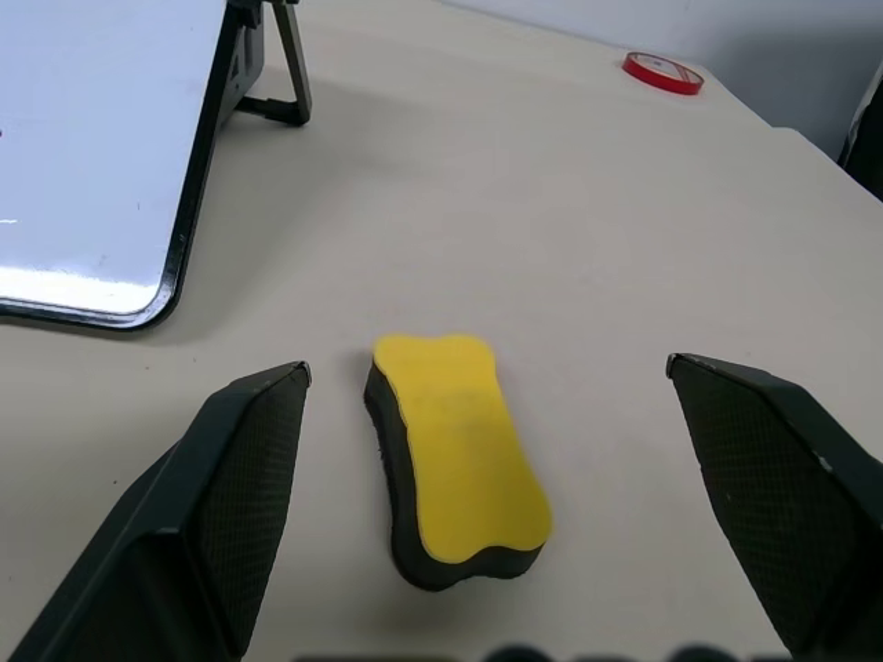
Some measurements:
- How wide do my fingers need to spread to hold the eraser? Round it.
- Approx. 4 centimeters
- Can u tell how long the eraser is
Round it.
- Approx. 7 centimeters
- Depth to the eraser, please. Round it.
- Approx. 13 centimeters
